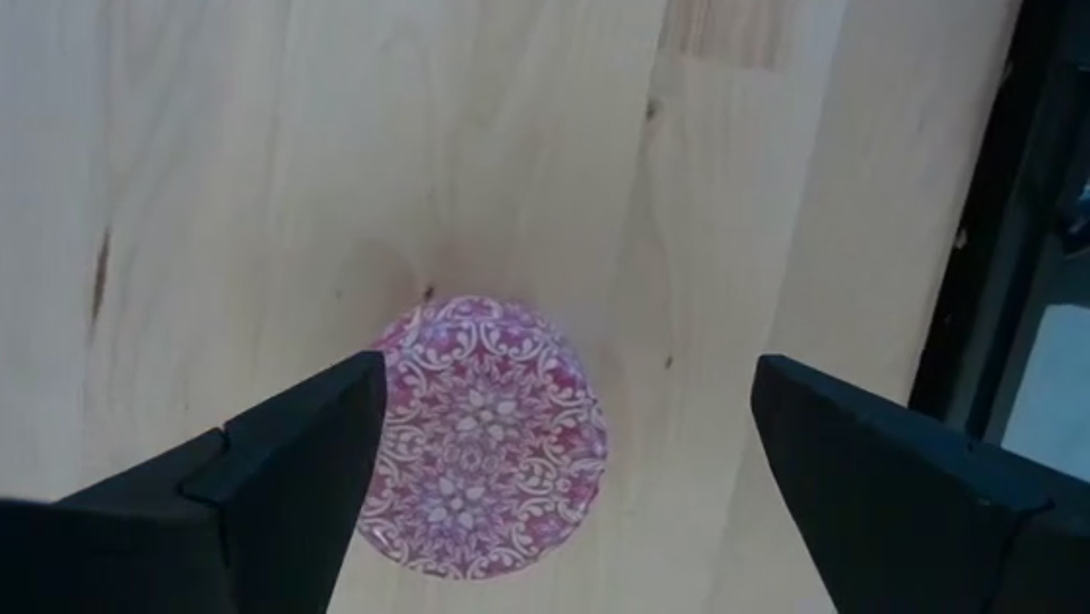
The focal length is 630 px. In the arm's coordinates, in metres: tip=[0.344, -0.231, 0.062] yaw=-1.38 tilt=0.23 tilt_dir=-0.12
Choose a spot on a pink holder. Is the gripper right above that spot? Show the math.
Pink holder: at (492, 451)
Spot straight below the gripper: (547, 343)
Error right in the image ≈ -0.012 m
Error up in the image ≈ -0.024 m
Image right, in the arm's axes = (cos(yaw), sin(yaw)) = (cos(-1.38), sin(-1.38)) = (0.190, -0.982)
Image up, in the arm's axes = (-sin(yaw), cos(yaw)) = (0.982, 0.190)
Move = error right × image right + error up × image up = -0.012 × (0.190, -0.982) + (-0.024) × (0.982, 0.190) = (-0.026, 0.007) m
Goal = tip + move = (0.344, -0.231) + (-0.026, 0.007) = (0.318, -0.224) m
Length of the move = √((-0.026)² + 0.007²) = 0.027 m
Lined up (within 0.02 m)? 0.027 ≥ 0.02, so no
